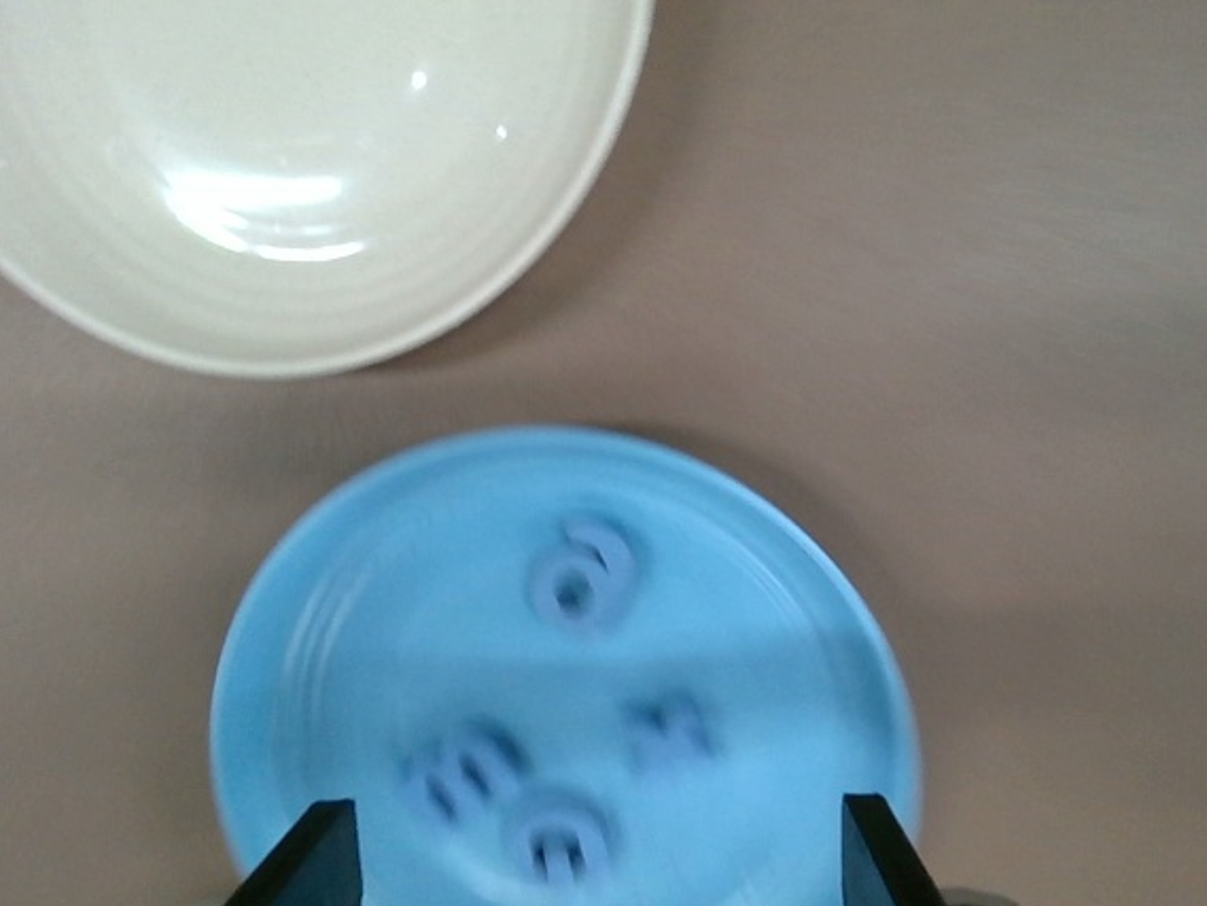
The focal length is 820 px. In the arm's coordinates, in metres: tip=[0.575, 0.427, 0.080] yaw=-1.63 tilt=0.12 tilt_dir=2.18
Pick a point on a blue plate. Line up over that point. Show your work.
Blue plate: pixel (590, 684)
Where the gripper would land: (639, 664)
Offset right in the image ~ -0.015 m
Offset up in the image ~ -0.006 m
Image right, in the arm's axes = (cos(yaw), sin(yaw)) = (cos(-1.63), sin(-1.63)) = (-0.059, -0.998)
Image up, in the arm's axes = (-sin(yaw), cos(yaw)) = (0.998, -0.059)
Move = offset right * image right + offset up * image up = -0.015 * (-0.059, -0.998) + (-0.006) * (0.998, -0.059) = (-0.005, 0.015) m
Target = tip + move = (0.575, 0.427) + (-0.005, 0.015) = (0.570, 0.442) m
Distance to move = sqrt((-0.005)**2 + 0.015**2) = 0.016 m
Lined up already (within 0.02 m)? 0.016 < 0.02, so yes
